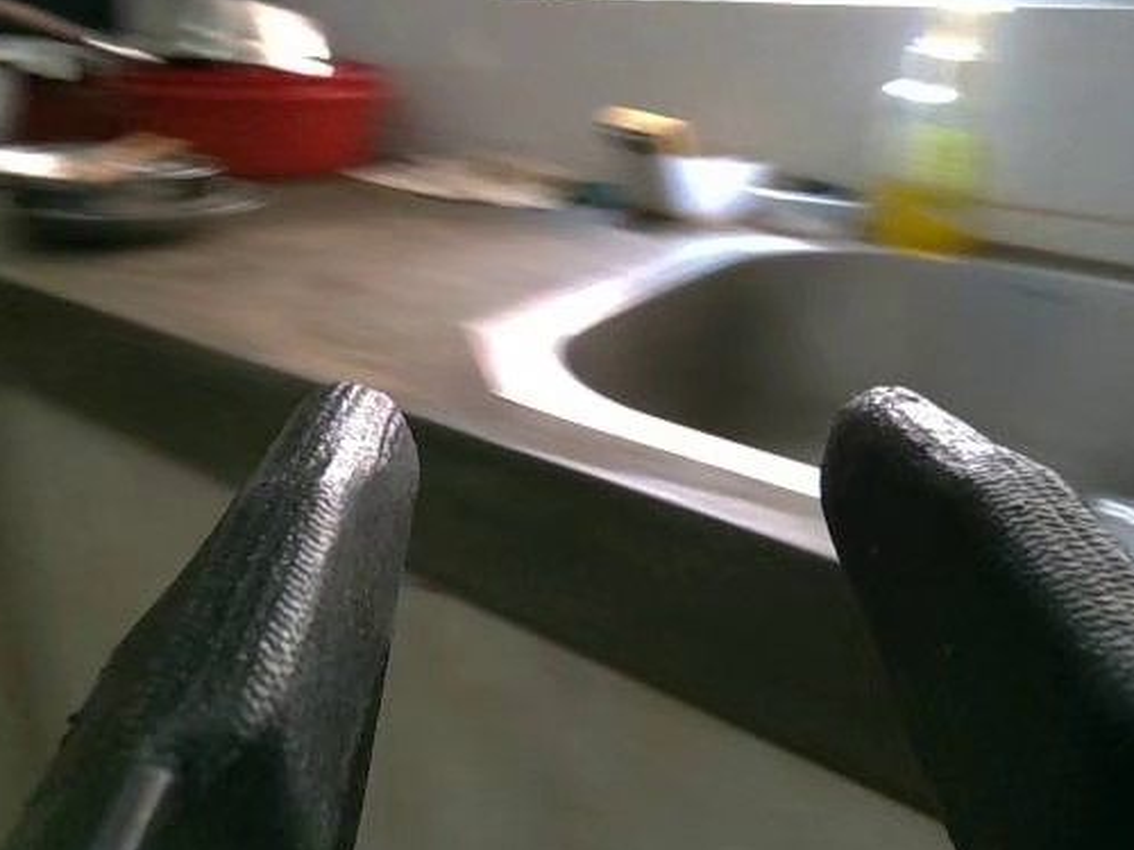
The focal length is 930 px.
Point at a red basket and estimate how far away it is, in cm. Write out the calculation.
Location: (273, 125)
Edges: (129, 125), (378, 119)
Size in pixels = sqrt((378 - 129)^2 + (125 - 119)^2) = 249 px
Real size ≈ 24.6 cm
Depth = focal length * real size / size in pixels = 930 * 24.6 / 249 = 91.9 cm
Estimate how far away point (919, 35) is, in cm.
75.3
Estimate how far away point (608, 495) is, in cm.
32.6
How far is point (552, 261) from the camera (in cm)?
64.0
